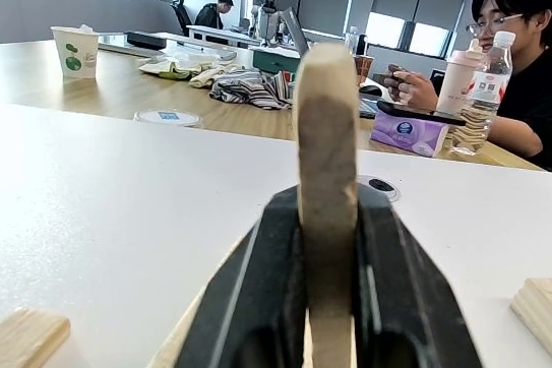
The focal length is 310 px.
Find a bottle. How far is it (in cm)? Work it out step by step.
Pixel: (489, 82)
Edge pixels: (470, 86), (501, 98)
Span in pixels = sqrt((501 - 470)**2 + (98 - 86)**2) = 33 px
Physical span ~ 6.0 cm
Depth = focal length * physical span / span in pixels = 310 * 6.0 / 33 = 56.4 cm
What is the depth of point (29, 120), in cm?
34.1
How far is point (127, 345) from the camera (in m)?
0.142
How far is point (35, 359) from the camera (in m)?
0.124
